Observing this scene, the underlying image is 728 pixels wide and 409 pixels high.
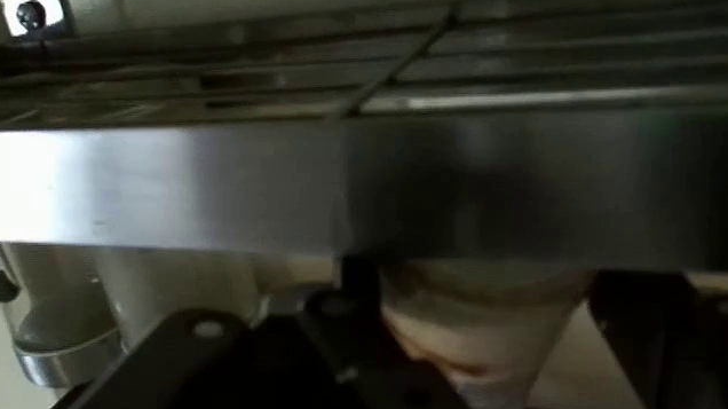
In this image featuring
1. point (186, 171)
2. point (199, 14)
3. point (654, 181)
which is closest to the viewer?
point (654, 181)

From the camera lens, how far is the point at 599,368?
0.785 ft

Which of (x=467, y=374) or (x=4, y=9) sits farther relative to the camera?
(x=4, y=9)

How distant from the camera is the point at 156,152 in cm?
14.6

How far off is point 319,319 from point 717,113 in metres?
0.060

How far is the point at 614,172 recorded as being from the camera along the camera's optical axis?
0.117 m

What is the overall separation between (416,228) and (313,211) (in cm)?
1.7

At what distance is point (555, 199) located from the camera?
4.78 inches

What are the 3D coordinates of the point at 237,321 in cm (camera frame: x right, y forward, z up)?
(-1.8, 12.0, -1.7)

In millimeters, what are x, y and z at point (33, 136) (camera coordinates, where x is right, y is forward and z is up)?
(-62, 155, 13)

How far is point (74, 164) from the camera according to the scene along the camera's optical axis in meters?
0.154

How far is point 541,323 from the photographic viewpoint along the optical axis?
0.157 m

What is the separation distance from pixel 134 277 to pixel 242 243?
0.311 ft

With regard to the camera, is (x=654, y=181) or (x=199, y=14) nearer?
(x=654, y=181)

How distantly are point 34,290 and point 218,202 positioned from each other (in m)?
0.132

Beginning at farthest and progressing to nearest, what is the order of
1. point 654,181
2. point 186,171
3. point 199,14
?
point 199,14 > point 186,171 > point 654,181

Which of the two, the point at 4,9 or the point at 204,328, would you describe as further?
the point at 4,9

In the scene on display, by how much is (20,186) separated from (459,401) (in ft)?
0.342

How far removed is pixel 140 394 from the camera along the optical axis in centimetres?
10.2

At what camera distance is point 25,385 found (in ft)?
1.027

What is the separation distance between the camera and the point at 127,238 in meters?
0.156

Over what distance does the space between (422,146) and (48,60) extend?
0.530ft

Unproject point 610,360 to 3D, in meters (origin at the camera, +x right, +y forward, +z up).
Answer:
(0.068, 0.237, -0.043)
